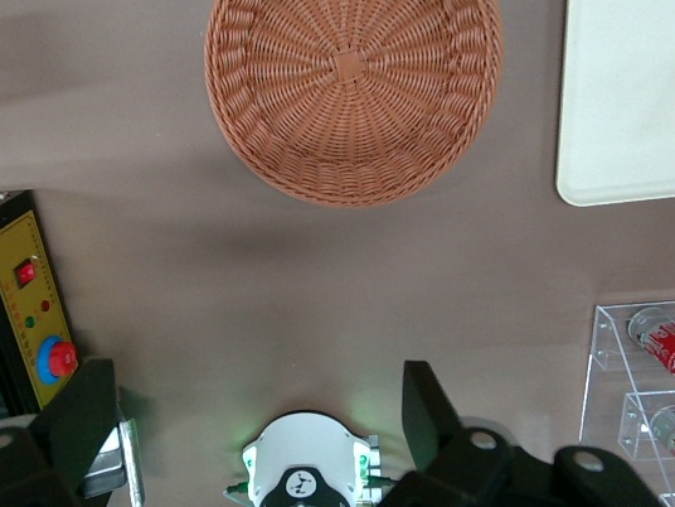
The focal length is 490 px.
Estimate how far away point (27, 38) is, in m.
0.536
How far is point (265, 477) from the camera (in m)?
0.634
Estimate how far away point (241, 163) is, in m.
0.576
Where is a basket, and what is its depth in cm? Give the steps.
Location: (353, 56)
Endpoints: (205, 54), (501, 54)
Apparent size = 501 - 205 = 296 px
Actual size ≈ 28.8 cm
Distance = focal length * actual size / apparent size = 490 * 28.8 / 296 = 47.7 cm
